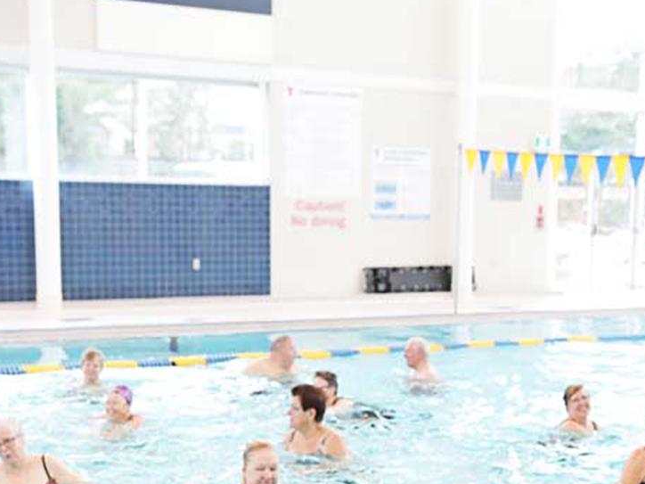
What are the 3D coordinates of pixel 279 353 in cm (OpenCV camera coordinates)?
(-35, 93, 664)

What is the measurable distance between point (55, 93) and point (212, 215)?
7.37 feet

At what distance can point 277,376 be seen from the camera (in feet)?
22.1

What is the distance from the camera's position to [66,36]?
9.22 meters

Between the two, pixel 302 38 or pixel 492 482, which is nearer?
pixel 492 482

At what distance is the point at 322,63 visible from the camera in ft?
33.8

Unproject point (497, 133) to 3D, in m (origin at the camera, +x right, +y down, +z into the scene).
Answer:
(2.49, -1.53, 11.16)

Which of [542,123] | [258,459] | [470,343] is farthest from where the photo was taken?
[542,123]

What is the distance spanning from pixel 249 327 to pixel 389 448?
341 centimetres

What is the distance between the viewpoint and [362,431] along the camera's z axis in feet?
18.1

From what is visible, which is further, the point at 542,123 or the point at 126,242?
the point at 542,123

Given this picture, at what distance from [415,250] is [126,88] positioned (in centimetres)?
427

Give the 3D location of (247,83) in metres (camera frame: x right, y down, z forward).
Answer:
(-0.91, -1.96, 10.02)

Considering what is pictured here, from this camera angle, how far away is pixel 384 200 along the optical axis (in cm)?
1069

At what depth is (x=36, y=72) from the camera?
28.7 ft

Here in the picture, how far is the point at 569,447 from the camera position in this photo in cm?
518

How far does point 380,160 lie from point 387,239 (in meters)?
1.06

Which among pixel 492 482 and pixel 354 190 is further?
pixel 354 190

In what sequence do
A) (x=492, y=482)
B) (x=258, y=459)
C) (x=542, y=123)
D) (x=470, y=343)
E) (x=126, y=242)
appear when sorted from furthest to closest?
(x=542, y=123), (x=126, y=242), (x=470, y=343), (x=492, y=482), (x=258, y=459)

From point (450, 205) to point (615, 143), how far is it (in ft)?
11.4

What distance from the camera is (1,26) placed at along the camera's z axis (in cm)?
896

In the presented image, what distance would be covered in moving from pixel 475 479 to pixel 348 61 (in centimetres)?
688

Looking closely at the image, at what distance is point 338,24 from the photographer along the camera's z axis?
10.3 meters
